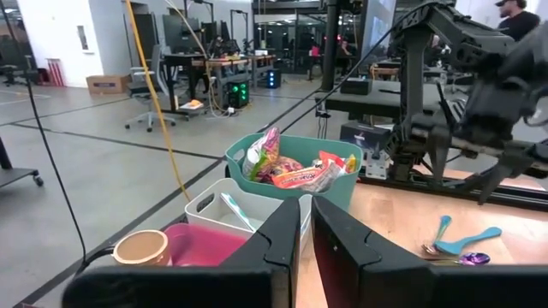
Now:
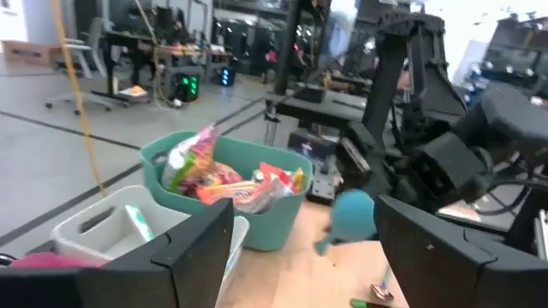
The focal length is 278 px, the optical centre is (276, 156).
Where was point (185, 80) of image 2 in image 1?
[235, 88]
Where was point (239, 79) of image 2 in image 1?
[285, 79]
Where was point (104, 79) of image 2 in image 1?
[167, 97]
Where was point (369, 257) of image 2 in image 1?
[422, 222]
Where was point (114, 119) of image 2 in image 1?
[179, 132]
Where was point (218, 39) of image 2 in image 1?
[261, 44]
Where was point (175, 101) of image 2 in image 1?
[229, 108]
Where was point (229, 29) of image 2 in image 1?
[270, 31]
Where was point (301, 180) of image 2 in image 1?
[354, 164]
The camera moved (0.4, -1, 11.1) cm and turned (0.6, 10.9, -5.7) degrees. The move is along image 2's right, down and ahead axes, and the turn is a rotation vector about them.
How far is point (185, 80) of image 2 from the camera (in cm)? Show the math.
Match in image 1: (235, 88)
Lens distortion: small
Without the rotation = (235, 88) rotated by (-0.6, -10.9, 5.7) degrees = (186, 81)
Shift in x = 186 − 185 = 1 px, too small to triangulate
Depth ≈ 457.8 cm
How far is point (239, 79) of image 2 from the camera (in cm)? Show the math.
Match in image 1: (285, 79)
Lens distortion: small
Without the rotation = (285, 79) rotated by (-0.6, -10.9, 5.7) degrees = (239, 80)
Shift in y = 80 − 79 = 1 px, too small to triangulate
Depth ≈ 592.4 cm
